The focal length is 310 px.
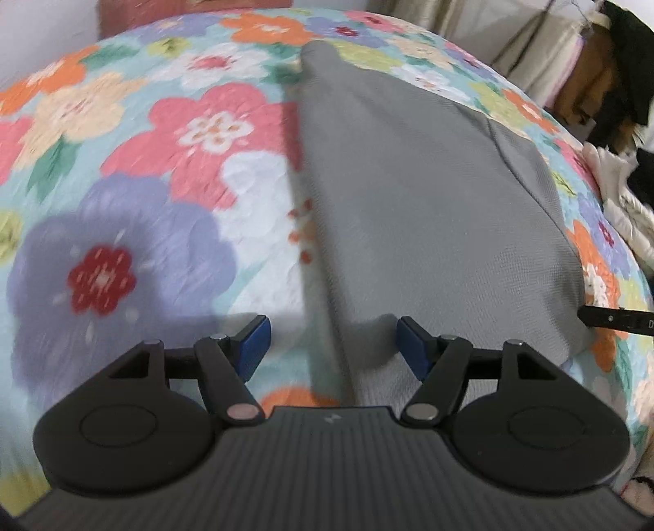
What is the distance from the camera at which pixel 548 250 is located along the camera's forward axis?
22.7cm

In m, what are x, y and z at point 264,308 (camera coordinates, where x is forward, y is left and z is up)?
(0.156, 0.035, -0.026)

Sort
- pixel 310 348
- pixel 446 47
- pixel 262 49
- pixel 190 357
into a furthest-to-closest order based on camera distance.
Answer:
pixel 446 47, pixel 262 49, pixel 310 348, pixel 190 357

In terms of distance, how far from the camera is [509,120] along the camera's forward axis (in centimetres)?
43.2

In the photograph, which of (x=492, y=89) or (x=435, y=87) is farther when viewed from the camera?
(x=492, y=89)

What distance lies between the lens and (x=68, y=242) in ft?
0.46

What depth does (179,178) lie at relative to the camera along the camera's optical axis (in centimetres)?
18.6

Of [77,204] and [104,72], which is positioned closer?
[77,204]

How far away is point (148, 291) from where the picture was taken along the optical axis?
0.14 m

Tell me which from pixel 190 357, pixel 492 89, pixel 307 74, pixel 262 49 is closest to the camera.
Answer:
pixel 190 357

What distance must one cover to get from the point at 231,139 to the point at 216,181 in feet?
0.16

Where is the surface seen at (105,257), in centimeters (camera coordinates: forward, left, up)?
(14.4, 13.2, 0.0)

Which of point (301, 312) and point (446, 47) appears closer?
point (301, 312)

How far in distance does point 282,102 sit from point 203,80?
0.09 meters

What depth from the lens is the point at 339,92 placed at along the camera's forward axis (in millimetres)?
266

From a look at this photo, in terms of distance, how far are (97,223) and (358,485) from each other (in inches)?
7.85

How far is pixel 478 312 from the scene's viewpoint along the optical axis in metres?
0.18

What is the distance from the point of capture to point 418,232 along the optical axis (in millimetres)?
204

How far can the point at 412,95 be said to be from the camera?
1.005 ft

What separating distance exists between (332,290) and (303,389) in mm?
57

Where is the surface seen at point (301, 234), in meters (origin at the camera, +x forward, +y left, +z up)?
(0.186, 0.018, 0.015)

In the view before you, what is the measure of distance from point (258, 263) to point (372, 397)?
94 millimetres

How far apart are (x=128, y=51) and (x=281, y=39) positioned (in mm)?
219
